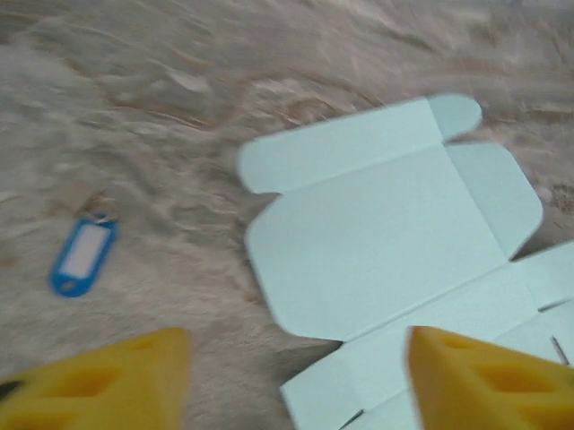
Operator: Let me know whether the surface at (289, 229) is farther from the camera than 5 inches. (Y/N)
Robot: Y
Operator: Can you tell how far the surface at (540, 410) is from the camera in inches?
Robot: 2.2
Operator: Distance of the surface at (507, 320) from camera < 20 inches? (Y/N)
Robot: Y
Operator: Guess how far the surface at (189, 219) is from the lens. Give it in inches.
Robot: 8.6
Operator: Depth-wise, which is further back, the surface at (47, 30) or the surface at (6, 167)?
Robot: surface at (47, 30)
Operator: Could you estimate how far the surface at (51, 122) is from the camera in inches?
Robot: 8.6
